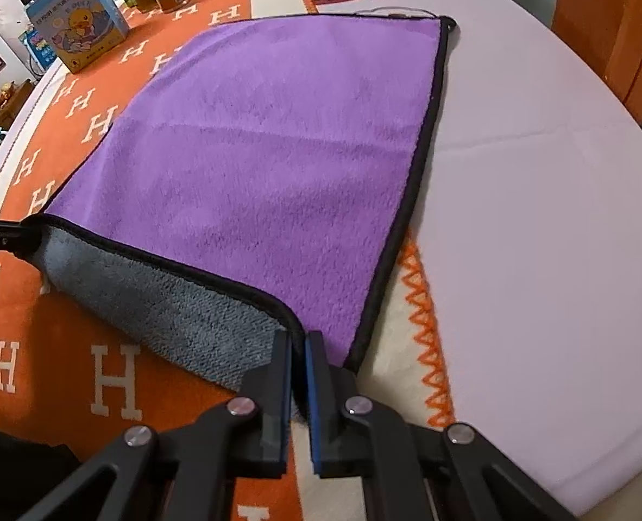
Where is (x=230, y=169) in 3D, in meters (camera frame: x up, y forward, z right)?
(0.059, 0.204, -0.058)

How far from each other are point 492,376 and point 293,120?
196 millimetres

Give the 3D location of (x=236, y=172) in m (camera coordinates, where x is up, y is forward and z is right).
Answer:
(0.056, 0.202, -0.053)

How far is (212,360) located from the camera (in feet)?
0.444

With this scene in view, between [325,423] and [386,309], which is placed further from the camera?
[386,309]

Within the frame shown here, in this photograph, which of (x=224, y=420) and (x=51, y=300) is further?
(x=51, y=300)

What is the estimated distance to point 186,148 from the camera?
222mm

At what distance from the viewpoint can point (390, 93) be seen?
0.211 metres

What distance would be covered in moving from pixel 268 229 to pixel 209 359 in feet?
0.254

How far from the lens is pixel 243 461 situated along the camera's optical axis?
0.061 metres

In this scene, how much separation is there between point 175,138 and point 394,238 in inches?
7.25

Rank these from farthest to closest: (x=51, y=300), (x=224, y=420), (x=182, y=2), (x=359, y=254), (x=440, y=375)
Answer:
(x=182, y=2) > (x=51, y=300) > (x=359, y=254) > (x=440, y=375) > (x=224, y=420)

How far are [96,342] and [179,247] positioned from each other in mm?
87

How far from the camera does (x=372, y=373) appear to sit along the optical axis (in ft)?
0.475

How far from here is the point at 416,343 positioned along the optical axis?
0.147 metres

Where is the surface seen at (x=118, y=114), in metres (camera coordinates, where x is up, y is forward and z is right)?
(0.156, 0.281, -0.213)

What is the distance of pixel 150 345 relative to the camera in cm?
15.1

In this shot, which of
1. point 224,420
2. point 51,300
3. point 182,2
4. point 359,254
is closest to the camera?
point 224,420

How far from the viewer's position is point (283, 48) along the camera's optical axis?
0.257 metres

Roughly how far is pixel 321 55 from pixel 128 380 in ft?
0.925

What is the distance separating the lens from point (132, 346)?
0.170 m

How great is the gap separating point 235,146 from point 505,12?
0.350 metres

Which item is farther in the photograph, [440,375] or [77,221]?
[77,221]
